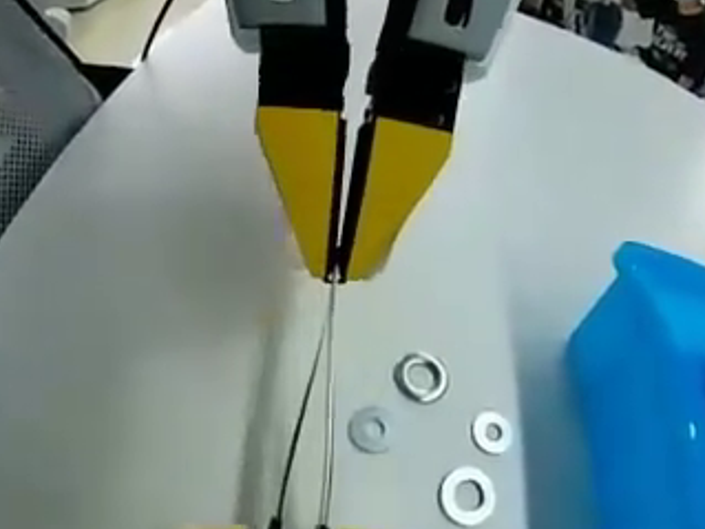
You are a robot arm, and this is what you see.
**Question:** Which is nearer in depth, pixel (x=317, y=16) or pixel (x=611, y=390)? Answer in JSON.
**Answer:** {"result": "pixel (x=317, y=16)"}

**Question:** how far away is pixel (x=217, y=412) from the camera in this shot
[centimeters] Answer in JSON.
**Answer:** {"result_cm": 13.7}

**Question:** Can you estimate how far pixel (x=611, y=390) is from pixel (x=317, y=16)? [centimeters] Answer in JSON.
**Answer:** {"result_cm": 14.9}

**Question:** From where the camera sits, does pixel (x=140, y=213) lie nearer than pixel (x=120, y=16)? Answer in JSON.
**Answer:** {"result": true}

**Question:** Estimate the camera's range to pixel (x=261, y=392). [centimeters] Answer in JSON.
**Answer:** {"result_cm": 14.4}

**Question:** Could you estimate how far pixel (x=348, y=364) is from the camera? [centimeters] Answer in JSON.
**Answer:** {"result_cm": 15.8}

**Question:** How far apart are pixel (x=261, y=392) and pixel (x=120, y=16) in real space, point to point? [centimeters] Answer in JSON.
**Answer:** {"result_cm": 308.0}

